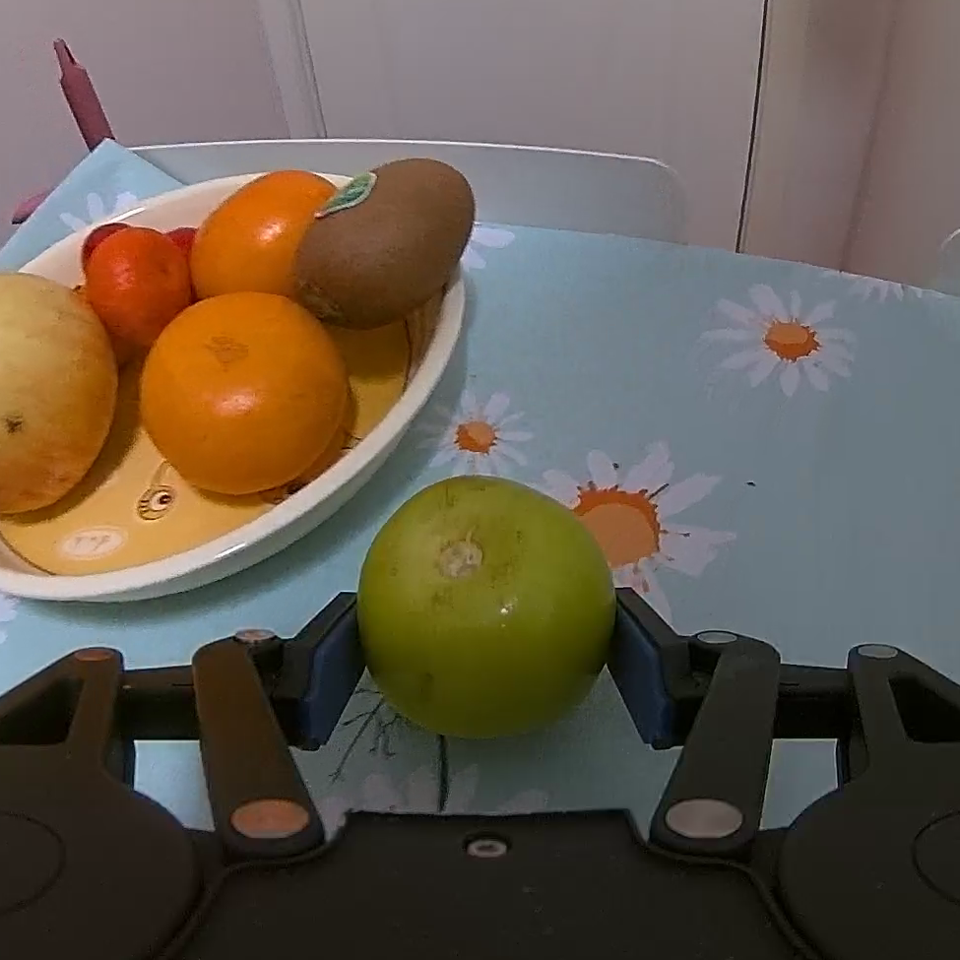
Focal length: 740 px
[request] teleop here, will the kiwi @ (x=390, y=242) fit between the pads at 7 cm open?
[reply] yep
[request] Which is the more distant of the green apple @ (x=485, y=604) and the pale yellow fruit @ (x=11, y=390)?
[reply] I'd go with the pale yellow fruit.
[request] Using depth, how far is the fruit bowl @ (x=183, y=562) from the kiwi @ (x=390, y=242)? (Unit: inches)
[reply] 3.9 in or so.
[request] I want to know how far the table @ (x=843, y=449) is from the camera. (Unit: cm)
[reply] Looks like 21.0 cm.
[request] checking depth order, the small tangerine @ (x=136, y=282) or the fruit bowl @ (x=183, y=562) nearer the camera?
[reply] The fruit bowl is closer to the camera.
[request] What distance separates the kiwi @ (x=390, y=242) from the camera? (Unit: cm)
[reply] About 19.1 cm from the camera.
